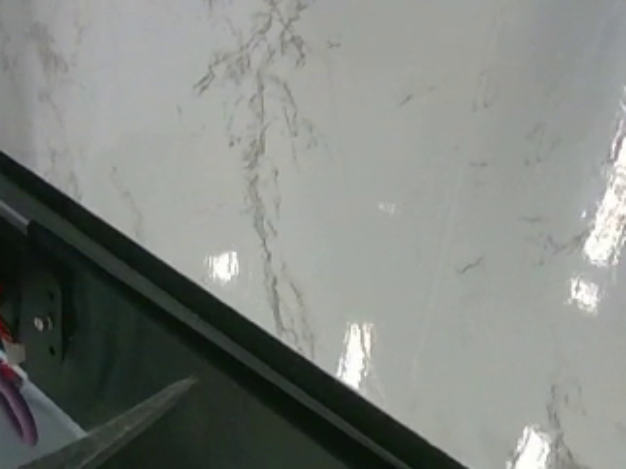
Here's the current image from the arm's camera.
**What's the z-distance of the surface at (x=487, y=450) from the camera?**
Approx. 272 millimetres

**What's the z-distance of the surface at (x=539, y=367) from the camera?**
Approx. 248 millimetres

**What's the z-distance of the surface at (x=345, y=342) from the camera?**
Approx. 313 millimetres

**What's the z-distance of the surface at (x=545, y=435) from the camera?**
Approx. 252 millimetres

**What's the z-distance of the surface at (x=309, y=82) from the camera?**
Approx. 295 millimetres

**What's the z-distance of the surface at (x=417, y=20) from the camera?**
Approx. 253 millimetres

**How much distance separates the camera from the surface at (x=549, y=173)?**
Approx. 230 millimetres

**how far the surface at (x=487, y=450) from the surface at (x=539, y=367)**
Approx. 45 millimetres

